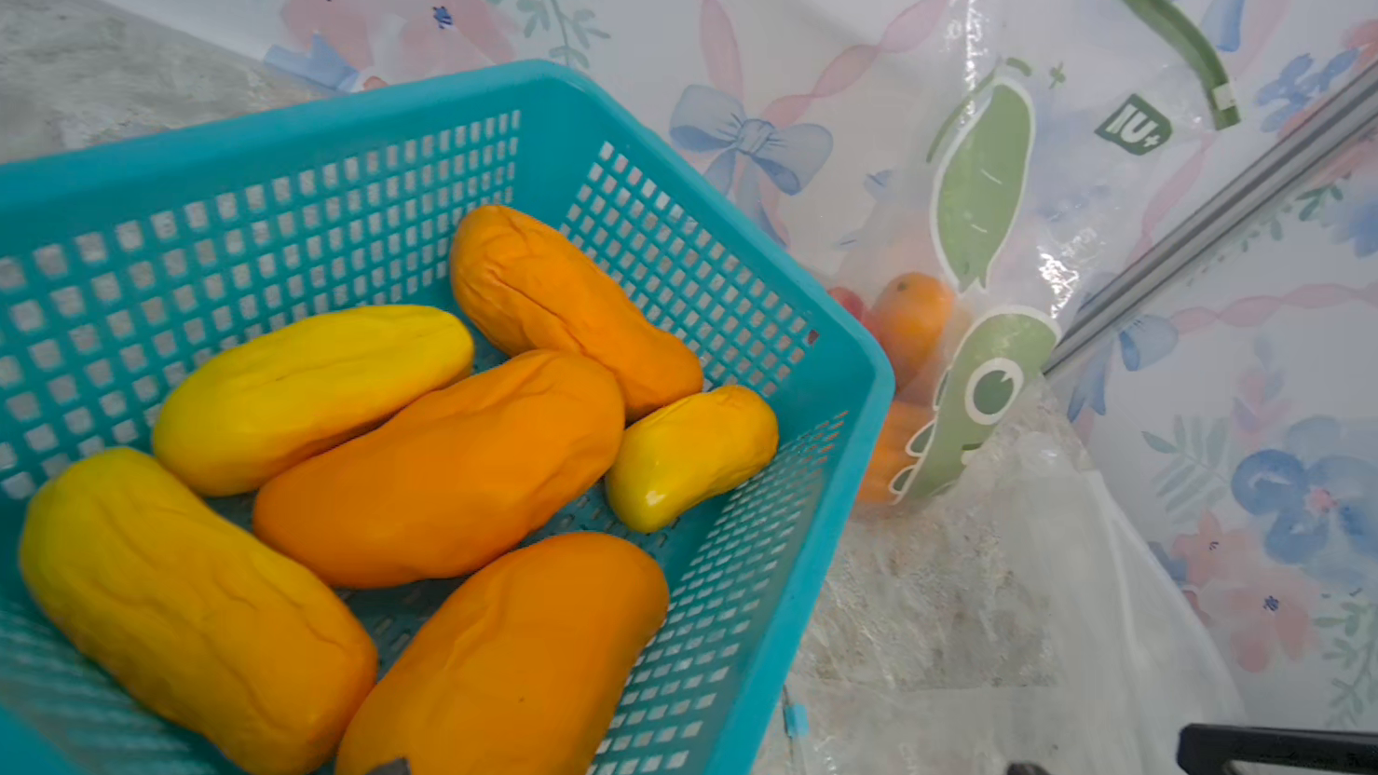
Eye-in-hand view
which nearer the yellow mango at (297, 390) vs the teal basket: the teal basket
the big mango at (211, 623) length: 4.4 inches
